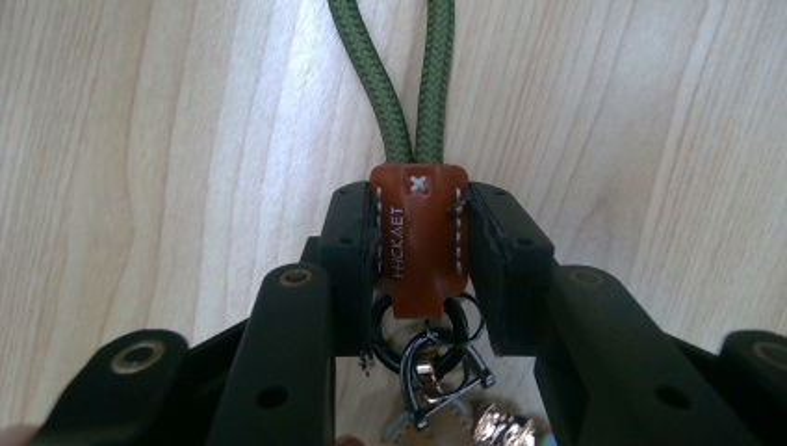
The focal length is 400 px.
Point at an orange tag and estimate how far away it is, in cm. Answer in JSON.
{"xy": [418, 190], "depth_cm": 9.0}
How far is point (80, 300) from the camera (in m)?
0.112
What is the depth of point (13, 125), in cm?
10.6
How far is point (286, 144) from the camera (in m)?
0.109
